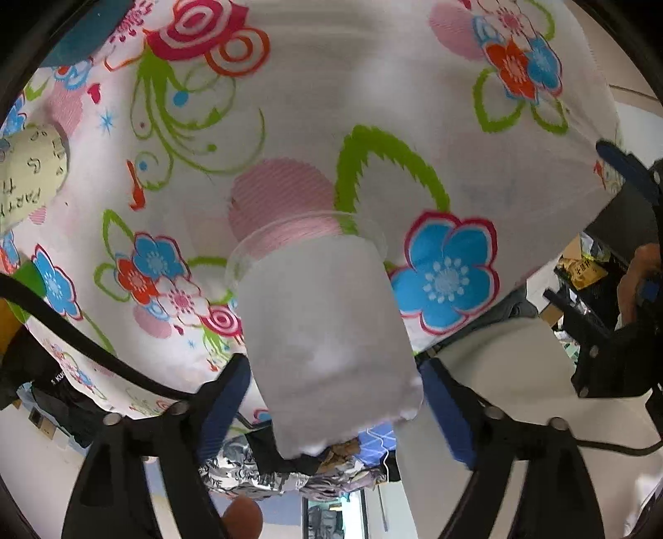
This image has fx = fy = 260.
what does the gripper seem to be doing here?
It looks to be picking up or placing a translucent cup on a table.

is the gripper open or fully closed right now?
open, fingers apart

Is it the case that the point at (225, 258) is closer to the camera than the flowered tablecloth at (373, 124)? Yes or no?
No.

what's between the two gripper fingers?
a whitish translucent cup

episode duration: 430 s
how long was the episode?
430 s

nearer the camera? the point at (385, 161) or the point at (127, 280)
The point at (385, 161) is in front.

